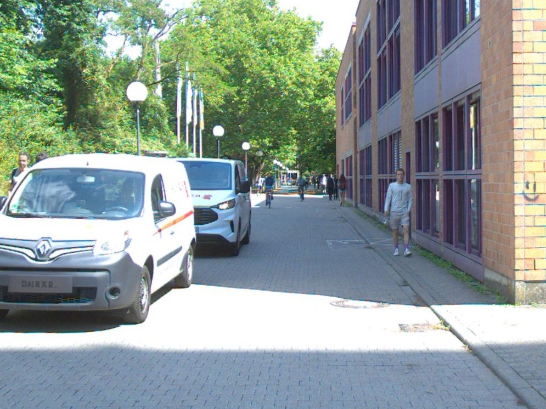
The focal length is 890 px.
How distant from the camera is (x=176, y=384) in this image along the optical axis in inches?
274

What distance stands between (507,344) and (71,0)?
29430 mm

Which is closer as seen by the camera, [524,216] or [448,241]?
[524,216]

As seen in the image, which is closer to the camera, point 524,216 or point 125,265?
point 125,265

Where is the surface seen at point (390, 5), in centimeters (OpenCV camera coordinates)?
(358, -582, 2680)

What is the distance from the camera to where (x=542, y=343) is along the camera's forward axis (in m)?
8.16

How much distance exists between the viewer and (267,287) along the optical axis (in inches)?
523

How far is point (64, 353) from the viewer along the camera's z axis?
8.31 m

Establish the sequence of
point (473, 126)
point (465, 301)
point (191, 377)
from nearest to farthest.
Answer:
1. point (191, 377)
2. point (465, 301)
3. point (473, 126)

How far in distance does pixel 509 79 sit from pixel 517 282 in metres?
2.40

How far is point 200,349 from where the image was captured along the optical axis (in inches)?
335

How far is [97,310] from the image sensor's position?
921 centimetres

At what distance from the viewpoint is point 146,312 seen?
10.0 meters

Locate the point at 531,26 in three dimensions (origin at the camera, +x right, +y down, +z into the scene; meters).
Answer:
(3.12, -2.06, 10.44)

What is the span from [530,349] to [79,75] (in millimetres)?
38554

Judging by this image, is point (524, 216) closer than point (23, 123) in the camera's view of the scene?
Yes

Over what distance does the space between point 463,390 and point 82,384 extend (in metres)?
2.93

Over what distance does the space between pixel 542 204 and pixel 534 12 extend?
2221 mm

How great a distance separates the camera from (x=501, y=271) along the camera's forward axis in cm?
1142

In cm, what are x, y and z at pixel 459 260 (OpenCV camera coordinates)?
(312, 89, 1466)

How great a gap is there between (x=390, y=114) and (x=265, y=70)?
54.2 meters

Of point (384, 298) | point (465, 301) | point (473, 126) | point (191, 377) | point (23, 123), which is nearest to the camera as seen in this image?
point (191, 377)

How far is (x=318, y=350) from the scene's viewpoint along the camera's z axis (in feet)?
27.5
